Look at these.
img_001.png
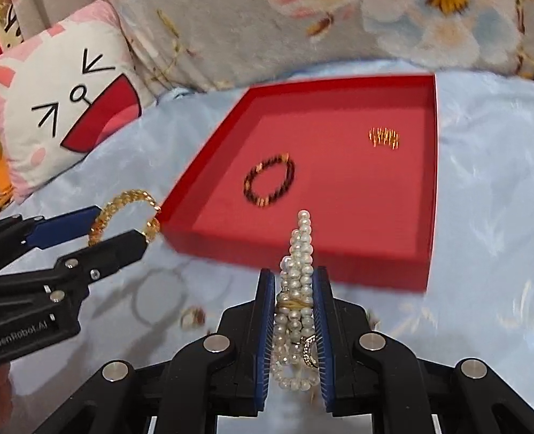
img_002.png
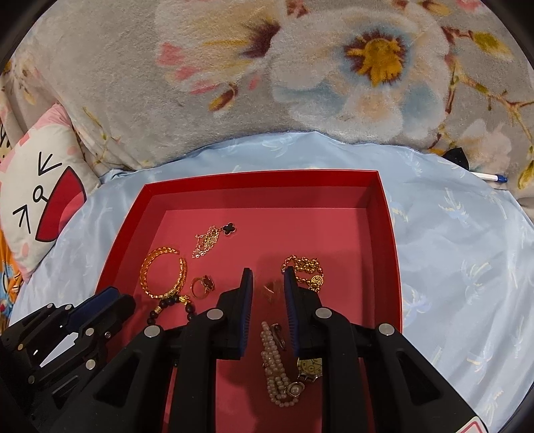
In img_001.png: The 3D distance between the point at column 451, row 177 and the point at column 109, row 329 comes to 366 millimeters.
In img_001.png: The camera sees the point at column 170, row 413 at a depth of 55 millimeters.
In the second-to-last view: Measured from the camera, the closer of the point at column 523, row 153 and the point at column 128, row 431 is the point at column 128, row 431.
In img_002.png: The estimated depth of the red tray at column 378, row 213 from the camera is 142 millimeters.
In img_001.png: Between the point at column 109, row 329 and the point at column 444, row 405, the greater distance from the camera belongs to the point at column 109, row 329.
